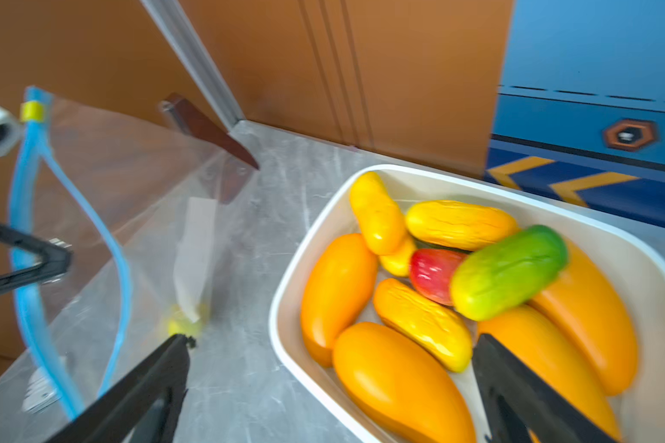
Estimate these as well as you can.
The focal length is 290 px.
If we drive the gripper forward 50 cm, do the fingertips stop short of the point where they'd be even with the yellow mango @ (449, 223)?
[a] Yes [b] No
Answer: [b] No
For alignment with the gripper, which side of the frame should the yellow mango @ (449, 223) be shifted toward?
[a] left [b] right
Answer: [a] left
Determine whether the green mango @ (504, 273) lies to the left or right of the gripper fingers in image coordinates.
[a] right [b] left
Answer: [a] right
